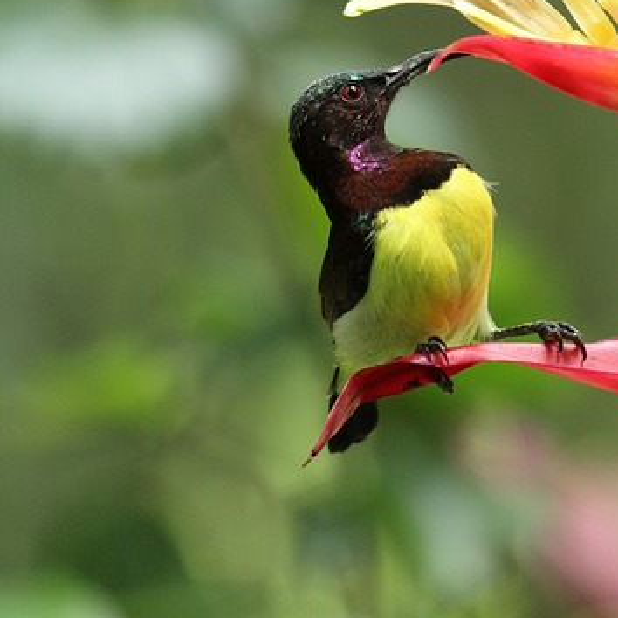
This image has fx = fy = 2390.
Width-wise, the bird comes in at 38mm.
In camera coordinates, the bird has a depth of 521mm.
